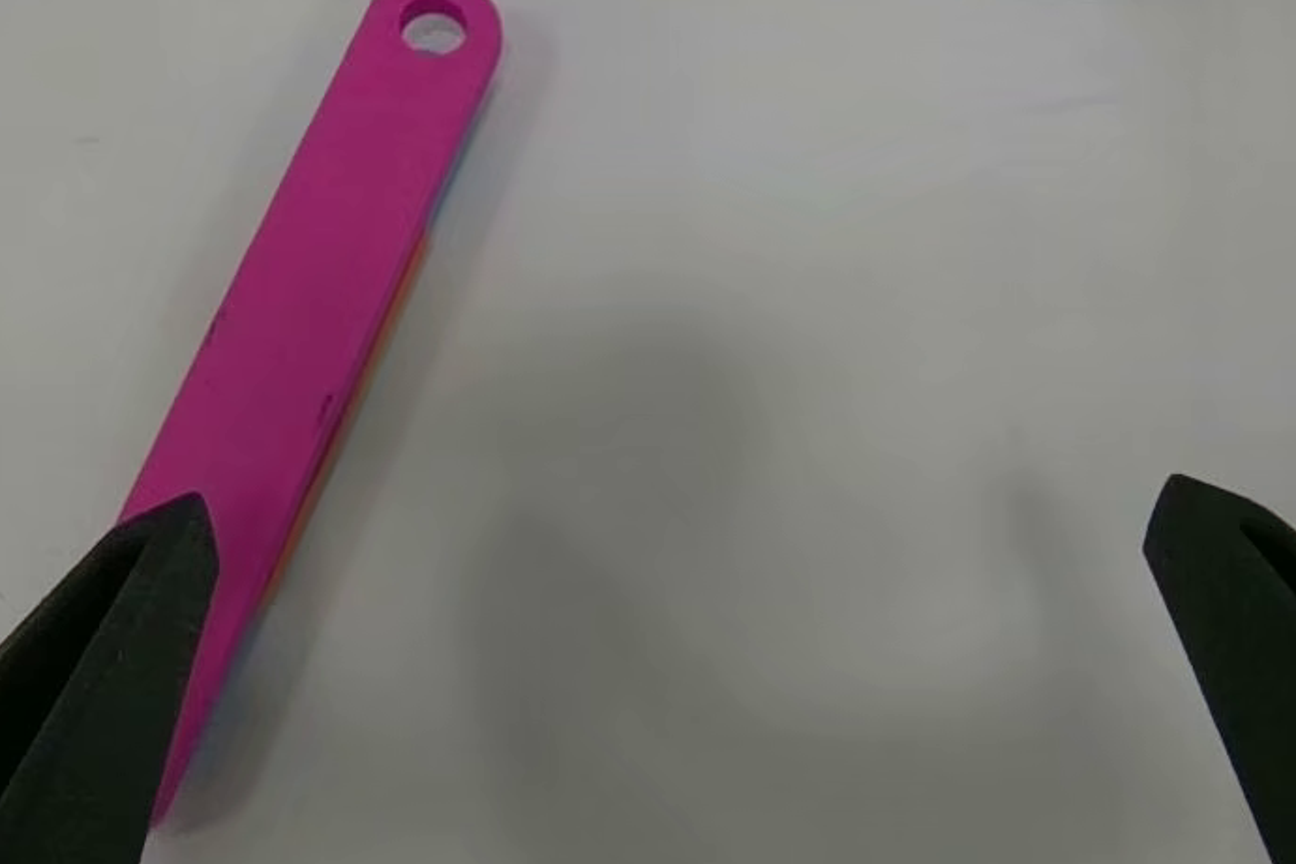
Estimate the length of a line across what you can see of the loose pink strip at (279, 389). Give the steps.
Real size ≈ 2.2 cm
Edge pixels: (198, 352), (348, 421)
Size in pixels = sqrt((348 - 198)^2 + (421 - 352)^2) = 165 px
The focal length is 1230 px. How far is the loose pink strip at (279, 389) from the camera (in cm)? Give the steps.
Distance = focal length * real size / size in pixels = 1230 * 2.2 / 165 = 16.4 cm
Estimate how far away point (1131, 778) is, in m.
0.170
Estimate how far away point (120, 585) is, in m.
0.109
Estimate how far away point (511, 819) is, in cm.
16.2
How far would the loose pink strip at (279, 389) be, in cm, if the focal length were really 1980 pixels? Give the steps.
Distance = focal length * real size / size in pixels = 1980 * 2.2 / 165 = 26.4 cm
